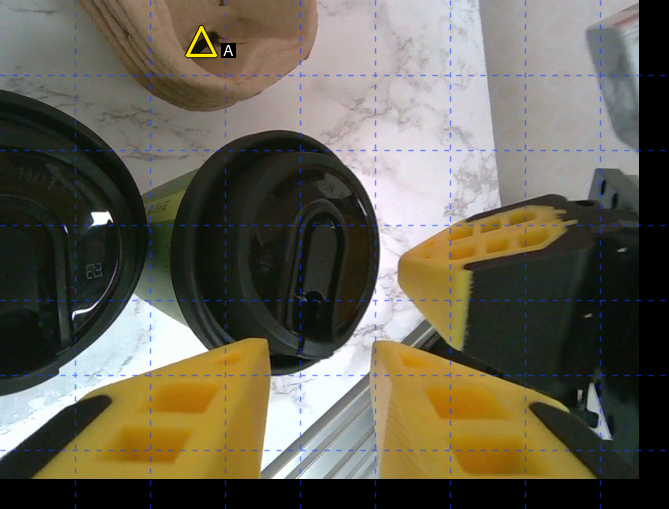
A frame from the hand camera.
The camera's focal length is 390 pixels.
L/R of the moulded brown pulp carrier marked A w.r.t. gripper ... left
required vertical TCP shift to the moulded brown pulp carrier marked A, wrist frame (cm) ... 6.2 up
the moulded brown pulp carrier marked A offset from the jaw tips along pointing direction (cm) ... 15.8
